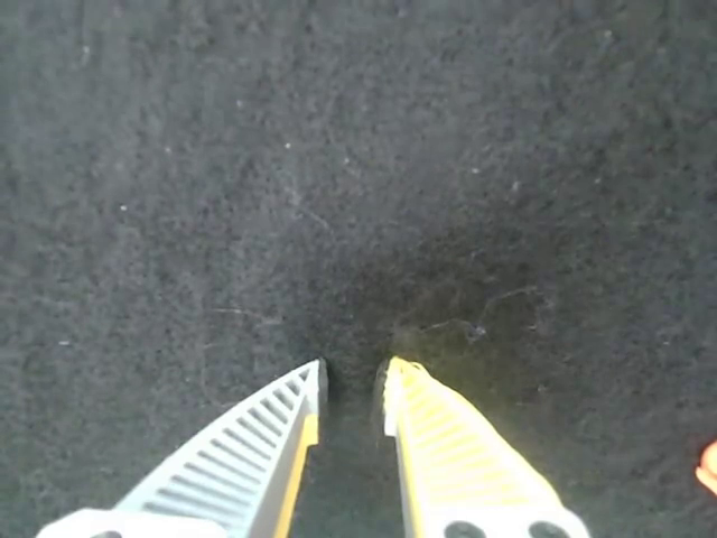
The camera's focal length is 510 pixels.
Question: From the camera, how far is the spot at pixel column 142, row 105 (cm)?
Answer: The spot at pixel column 142, row 105 sits about 11.2 centimeters away.

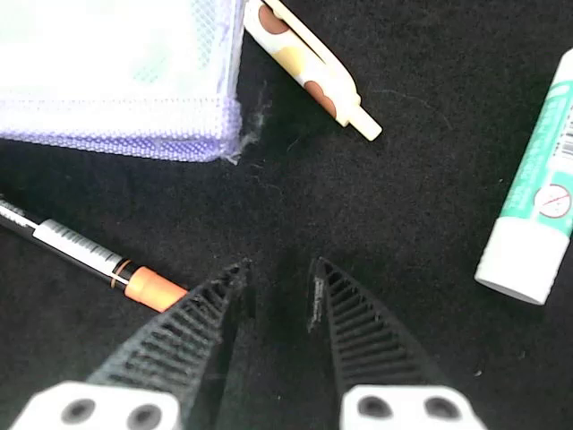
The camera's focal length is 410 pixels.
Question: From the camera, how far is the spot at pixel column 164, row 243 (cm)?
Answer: The spot at pixel column 164, row 243 sits about 14.4 centimeters away.

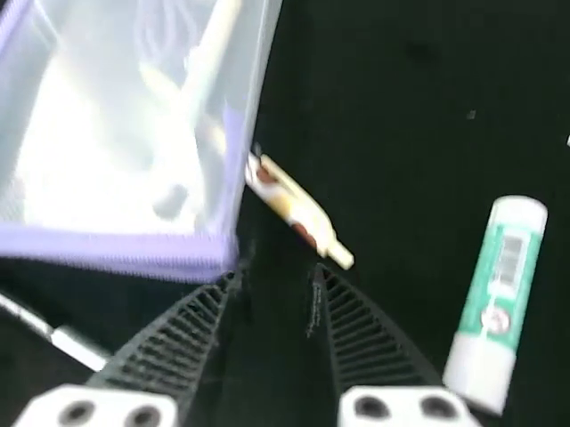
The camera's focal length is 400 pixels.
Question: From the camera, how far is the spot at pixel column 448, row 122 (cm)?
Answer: The spot at pixel column 448, row 122 sits about 19.7 centimeters away.

